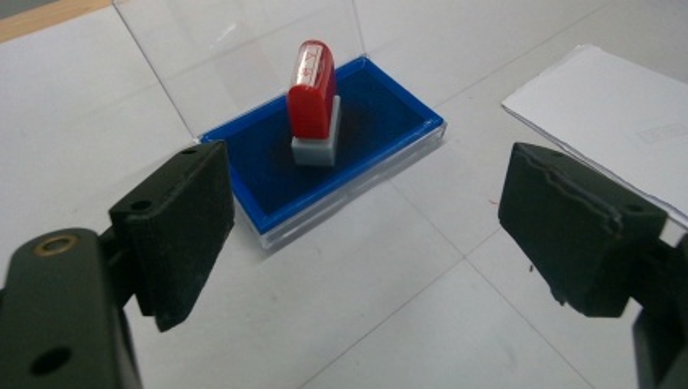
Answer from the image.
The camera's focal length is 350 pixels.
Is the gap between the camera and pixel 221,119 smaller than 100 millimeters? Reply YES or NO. NO
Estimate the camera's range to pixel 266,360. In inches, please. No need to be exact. approx. 6 inches
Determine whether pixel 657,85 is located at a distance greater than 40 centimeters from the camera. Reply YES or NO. NO
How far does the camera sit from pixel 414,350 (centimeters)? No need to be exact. approx. 17 centimeters
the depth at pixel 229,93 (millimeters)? approx. 267 millimeters
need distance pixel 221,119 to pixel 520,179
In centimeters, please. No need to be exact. approx. 21 centimeters
